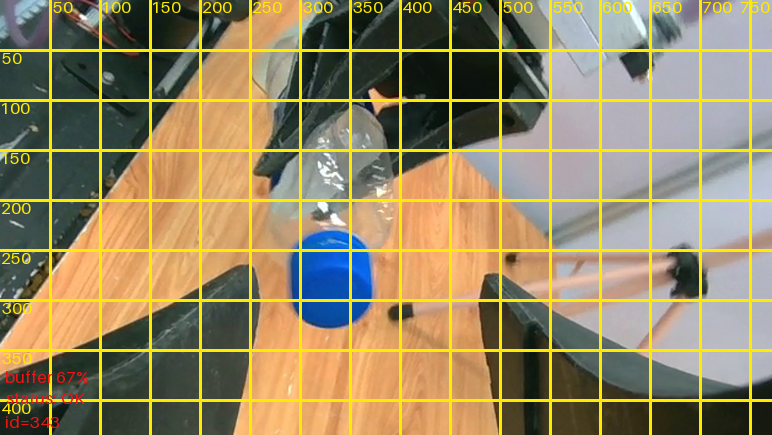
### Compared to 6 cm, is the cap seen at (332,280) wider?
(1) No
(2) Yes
1

